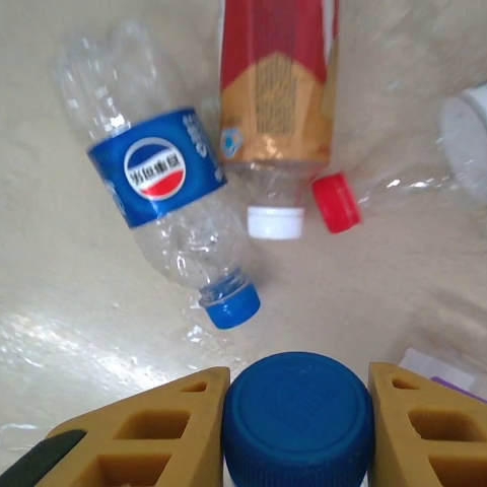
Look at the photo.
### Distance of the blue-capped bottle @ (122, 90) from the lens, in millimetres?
Roughly 177mm.

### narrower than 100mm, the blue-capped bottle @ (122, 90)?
Yes.

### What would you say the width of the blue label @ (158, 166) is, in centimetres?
About 5.1cm, judging by the image.

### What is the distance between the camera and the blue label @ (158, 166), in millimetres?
About 179mm from the camera.

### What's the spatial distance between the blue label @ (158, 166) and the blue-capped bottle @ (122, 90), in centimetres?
Roughly 3.7cm.

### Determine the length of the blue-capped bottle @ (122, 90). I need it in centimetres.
It measures roughly 15.3cm.

